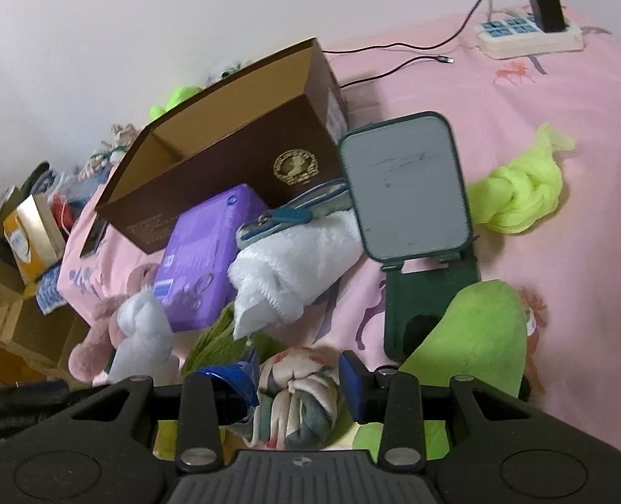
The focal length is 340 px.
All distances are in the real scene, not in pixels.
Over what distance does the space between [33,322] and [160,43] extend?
3.393 ft

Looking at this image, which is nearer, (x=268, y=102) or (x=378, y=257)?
(x=378, y=257)

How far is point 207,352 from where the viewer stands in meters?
0.216

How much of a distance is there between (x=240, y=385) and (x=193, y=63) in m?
0.807

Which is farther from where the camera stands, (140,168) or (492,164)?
(140,168)

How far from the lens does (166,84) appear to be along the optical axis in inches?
29.18

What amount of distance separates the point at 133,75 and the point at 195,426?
3.020 ft

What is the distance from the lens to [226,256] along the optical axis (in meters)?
0.279

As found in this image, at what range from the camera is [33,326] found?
94.3cm

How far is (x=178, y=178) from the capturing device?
0.338 metres

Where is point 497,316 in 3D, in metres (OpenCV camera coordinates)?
(0.093, 0.031, 0.153)

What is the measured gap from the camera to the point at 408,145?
0.605 feet

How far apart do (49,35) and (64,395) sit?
97.5 centimetres

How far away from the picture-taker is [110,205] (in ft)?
1.228

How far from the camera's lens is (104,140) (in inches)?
35.42

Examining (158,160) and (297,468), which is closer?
(297,468)

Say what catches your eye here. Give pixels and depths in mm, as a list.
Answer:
- green stand (411, 187): 192 mm
- rolled floral cloth (295, 401): 200 mm
- white fluffy towel (295, 266): 241 mm
- green plush (476, 331): 153 mm
- neon knotted cloth (523, 196): 212 mm
- power strip (528, 38): 341 mm

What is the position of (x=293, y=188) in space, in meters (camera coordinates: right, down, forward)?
(-0.018, -0.067, 0.359)
